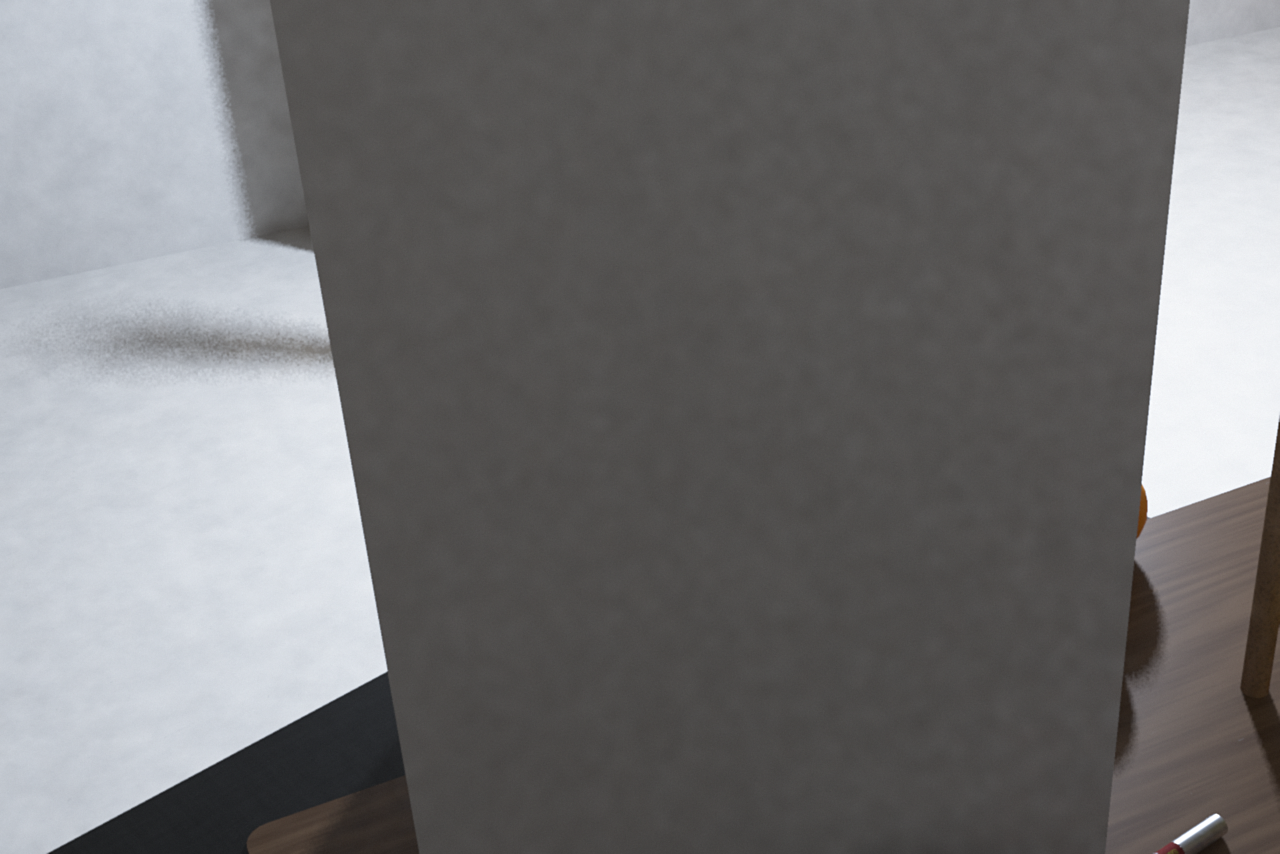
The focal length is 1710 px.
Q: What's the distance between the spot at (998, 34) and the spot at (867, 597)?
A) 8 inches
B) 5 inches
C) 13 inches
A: A)
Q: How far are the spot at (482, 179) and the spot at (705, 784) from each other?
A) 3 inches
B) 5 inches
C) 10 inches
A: C)
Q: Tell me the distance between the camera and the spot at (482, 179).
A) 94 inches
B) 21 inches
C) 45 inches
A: B)
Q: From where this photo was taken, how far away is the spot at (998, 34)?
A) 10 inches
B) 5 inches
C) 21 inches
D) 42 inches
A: C)
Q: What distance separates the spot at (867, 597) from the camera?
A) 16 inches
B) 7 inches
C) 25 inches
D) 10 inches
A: C)
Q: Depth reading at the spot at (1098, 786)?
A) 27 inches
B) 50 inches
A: A)
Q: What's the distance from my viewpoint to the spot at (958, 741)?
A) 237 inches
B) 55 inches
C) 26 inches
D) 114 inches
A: C)
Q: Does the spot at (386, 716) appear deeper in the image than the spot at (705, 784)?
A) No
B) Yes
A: B)
